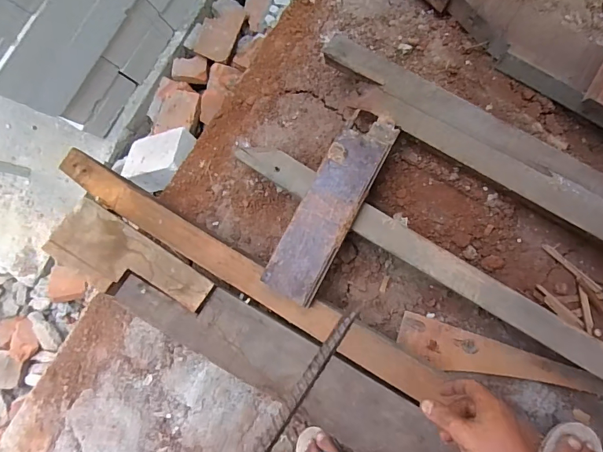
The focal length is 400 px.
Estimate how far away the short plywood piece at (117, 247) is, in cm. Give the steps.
Edge pixels: (61, 221), (196, 311)
Physical span ~ 30.3 cm
Apparent span = sqrt((196 - 61)**2 + (311 - 221)**2) = 162 px
Depth = focal length * physical span / apparent span = 400 * 30.3 / 162 = 74.8 cm
